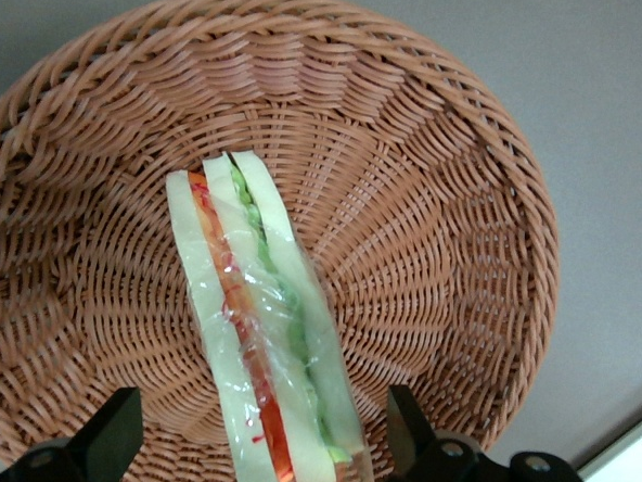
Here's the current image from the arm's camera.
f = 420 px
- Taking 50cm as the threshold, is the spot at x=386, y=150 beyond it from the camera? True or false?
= False.
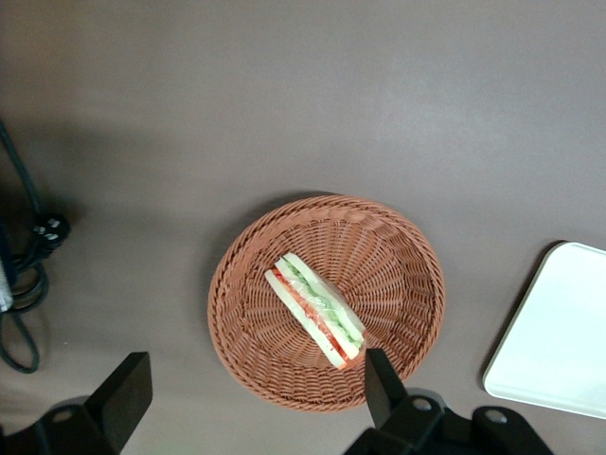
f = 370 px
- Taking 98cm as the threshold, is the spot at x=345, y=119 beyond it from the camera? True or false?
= False.
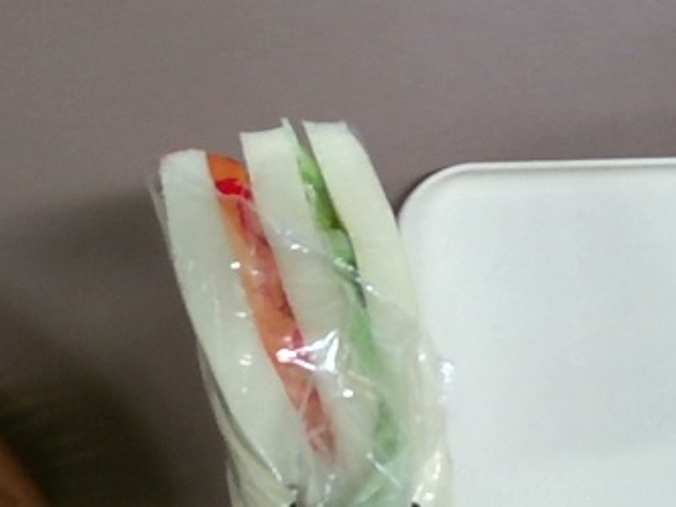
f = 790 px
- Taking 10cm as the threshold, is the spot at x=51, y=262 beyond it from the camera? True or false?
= True.
